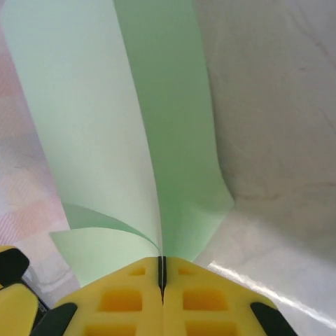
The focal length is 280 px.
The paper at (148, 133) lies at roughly 11 cm from the camera.
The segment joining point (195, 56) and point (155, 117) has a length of 3 cm.
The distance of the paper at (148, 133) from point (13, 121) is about 17 cm.
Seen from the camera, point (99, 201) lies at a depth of 14 cm.
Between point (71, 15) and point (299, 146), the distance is 11 cm.
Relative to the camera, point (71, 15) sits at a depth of 12 cm.
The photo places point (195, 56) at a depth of 9 cm.
